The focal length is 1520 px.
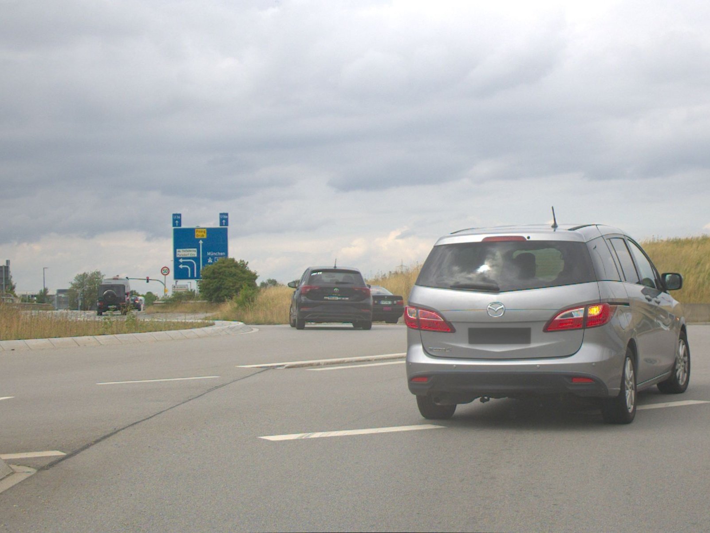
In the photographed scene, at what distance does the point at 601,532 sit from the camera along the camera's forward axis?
7.79 metres

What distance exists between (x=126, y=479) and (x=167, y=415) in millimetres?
3732

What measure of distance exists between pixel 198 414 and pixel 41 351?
11.0m

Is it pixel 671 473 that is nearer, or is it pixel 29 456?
pixel 671 473

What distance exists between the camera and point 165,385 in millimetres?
16459

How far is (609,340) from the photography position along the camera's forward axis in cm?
1118

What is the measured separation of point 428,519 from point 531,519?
1.82ft

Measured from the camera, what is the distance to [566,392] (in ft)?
36.9

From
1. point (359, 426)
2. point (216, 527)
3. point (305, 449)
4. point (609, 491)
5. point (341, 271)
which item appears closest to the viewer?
point (216, 527)

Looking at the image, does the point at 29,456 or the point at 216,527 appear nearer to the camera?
the point at 216,527

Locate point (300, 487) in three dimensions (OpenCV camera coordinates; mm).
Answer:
(-329, 1318, 9150)

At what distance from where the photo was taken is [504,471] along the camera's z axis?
9.79 metres

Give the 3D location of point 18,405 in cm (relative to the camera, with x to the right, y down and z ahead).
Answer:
(-318, 130, 1436)

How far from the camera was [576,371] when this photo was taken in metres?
11.1

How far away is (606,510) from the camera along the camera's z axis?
8.40 meters

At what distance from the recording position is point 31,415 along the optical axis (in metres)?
13.4

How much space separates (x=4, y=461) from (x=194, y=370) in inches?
370

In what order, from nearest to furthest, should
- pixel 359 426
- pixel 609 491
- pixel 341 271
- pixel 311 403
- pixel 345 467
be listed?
1. pixel 609 491
2. pixel 345 467
3. pixel 359 426
4. pixel 311 403
5. pixel 341 271

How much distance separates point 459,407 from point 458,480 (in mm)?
2288

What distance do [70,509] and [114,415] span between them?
4733mm

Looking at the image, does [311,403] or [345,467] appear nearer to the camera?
[345,467]

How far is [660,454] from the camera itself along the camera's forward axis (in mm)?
10369

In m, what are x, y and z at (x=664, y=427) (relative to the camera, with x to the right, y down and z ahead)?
(2.42, 1.25, 11.89)
